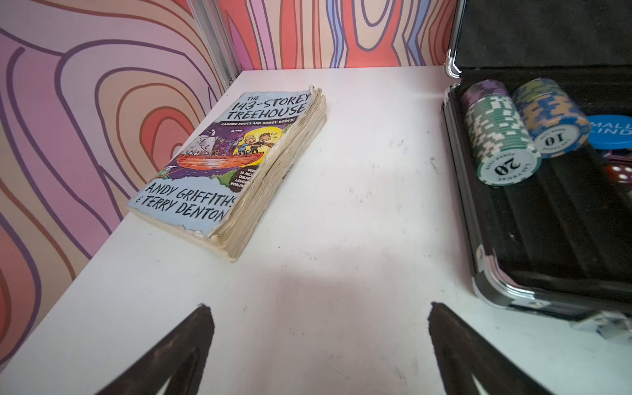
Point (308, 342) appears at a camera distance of 14.5 centimeters.
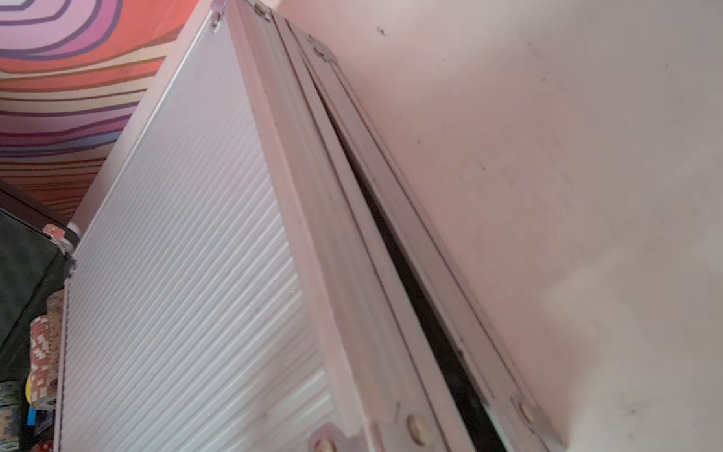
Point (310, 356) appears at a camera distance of 10.9 centimeters.
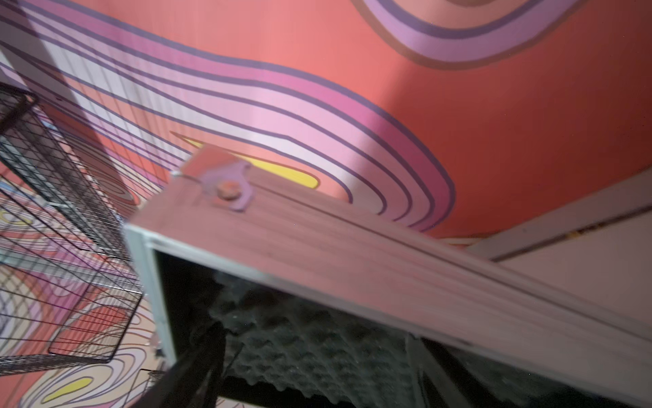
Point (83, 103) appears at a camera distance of 21.7 centimeters.
